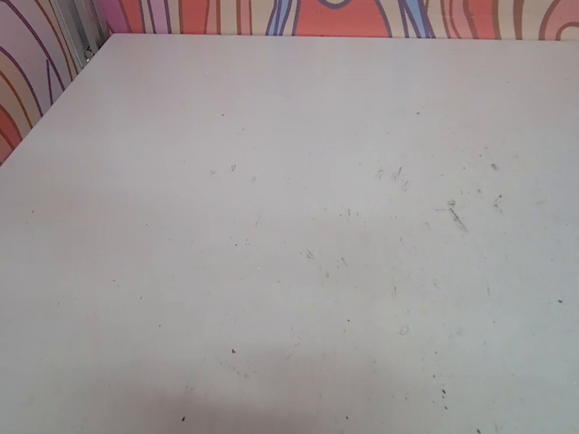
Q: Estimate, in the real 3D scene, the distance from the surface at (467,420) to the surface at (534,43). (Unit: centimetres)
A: 32.3 cm.
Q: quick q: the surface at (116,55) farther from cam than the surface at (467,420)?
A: Yes.
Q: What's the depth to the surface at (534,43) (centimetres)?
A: 36.9 cm.
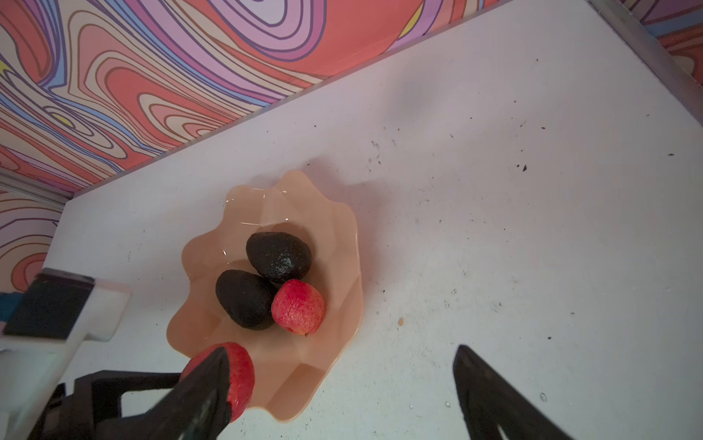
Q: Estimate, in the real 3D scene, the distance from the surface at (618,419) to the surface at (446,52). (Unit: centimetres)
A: 42.0 cm.
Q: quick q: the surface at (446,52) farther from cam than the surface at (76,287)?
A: Yes.
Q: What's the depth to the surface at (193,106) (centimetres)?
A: 49.3 cm.
